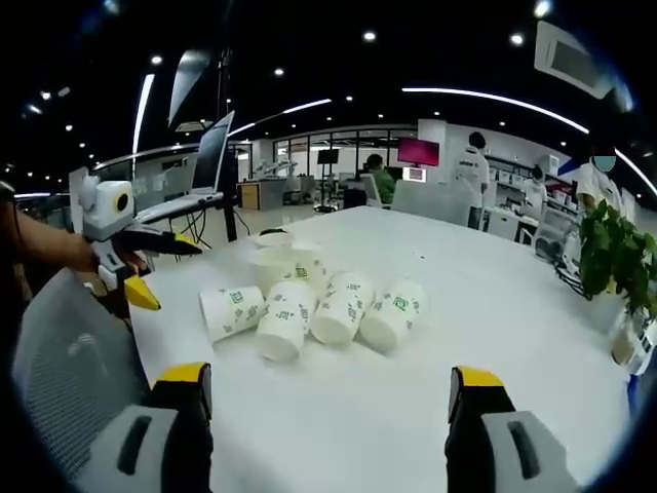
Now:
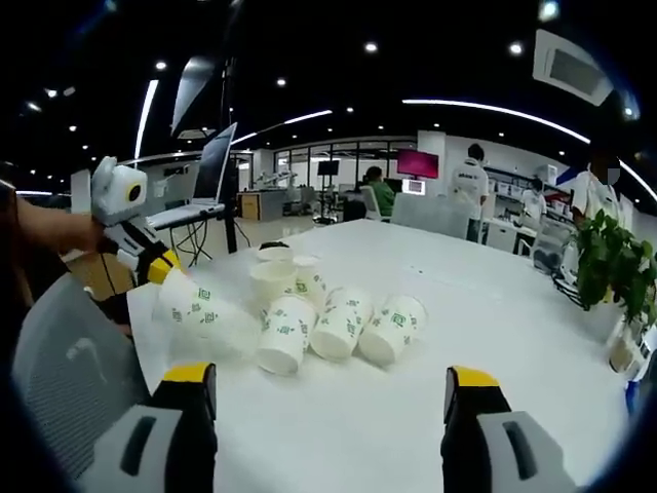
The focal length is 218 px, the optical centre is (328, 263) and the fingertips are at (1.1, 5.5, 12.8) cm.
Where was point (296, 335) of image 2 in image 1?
[296, 320]
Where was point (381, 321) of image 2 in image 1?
[383, 306]
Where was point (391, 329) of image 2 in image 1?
[393, 313]
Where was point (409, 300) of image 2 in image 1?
[411, 284]
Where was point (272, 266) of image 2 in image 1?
[272, 252]
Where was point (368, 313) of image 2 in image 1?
[369, 297]
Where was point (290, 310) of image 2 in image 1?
[289, 295]
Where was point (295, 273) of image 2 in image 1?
[294, 258]
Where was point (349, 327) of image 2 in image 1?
[350, 311]
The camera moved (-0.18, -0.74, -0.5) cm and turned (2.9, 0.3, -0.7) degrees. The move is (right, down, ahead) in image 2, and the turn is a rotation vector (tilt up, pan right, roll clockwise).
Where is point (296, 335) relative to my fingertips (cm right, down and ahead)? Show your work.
In image 1: (296, 320)
Lens distortion: small
Without the rotation = (296, 320) rotated by (-2.9, -0.3, 0.7) degrees = (294, 332)
Parallax in y = 332 - 335 = -3 px, too small to triangulate
Estimated depth ≈ 23.5 cm
Right of the camera ≈ -3.6 cm
Down from the camera ≈ 8.2 cm
From the fingertips = (right, down, depth) - fingertips = (-3.6, 8.2, 23.5) - (1.1, 5.5, 12.8) = (-4.7, 2.7, 10.7) cm
Is that point where the fingertips would close? no
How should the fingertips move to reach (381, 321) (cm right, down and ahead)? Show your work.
In image 1: (383, 306)
Lens distortion: small
Without the rotation = (383, 306) rotated by (-2.9, -0.3, 0.7) degrees = (382, 318)
Parallax in y = 318 - 321 = -3 px, too small to triangulate
Estimated depth ≈ 25.4 cm
Right of the camera ≈ 6.4 cm
Down from the camera ≈ 7.2 cm
From the fingertips = (right, down, depth) - fingertips = (6.4, 7.2, 25.4) - (1.1, 5.5, 12.8) = (5.3, 1.7, 12.6) cm
Is that point where the fingertips would close? no
